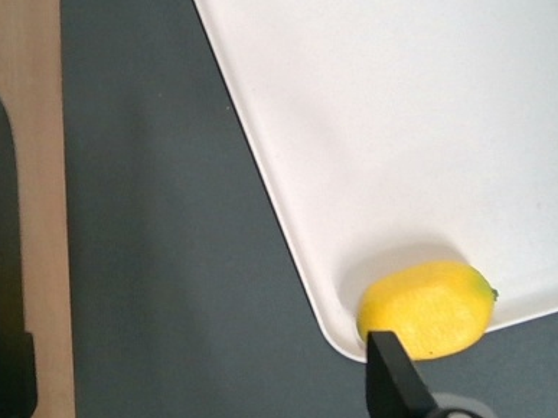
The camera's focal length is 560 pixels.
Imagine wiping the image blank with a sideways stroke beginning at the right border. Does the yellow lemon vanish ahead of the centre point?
yes

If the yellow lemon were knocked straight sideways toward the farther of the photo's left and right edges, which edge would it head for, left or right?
left

